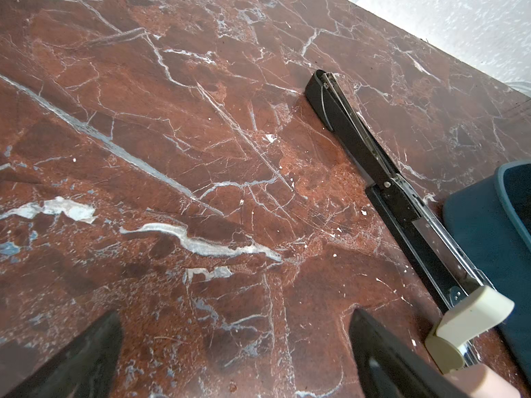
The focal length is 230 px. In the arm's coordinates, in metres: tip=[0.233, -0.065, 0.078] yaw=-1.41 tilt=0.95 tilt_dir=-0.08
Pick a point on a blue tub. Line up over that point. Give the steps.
Blue tub: at (485, 227)
Where the gripper would land: (196, 318)
Gap right in the picture ≈ 0.285 m
Gap up in the picture ≈ 0.075 m
Picture right, in the arm's axes = (cos(yaw), sin(yaw)) = (cos(-1.41), sin(-1.41)) = (0.160, -0.987)
Picture up, in the arm's axes = (-sin(yaw), cos(yaw)) = (0.987, 0.160)
Move = gap right · picture right + gap up · picture up = 0.285 · (0.160, -0.987) + 0.075 · (0.987, 0.160) = (0.120, -0.269) m
Target = tip + move = (0.233, -0.065) + (0.120, -0.269) = (0.353, -0.334) m
Length of the move = √(0.120² + (-0.269)²) = 0.295 m
Already lined up (within 0.02 m)? 0.295 ≥ 0.02, so no
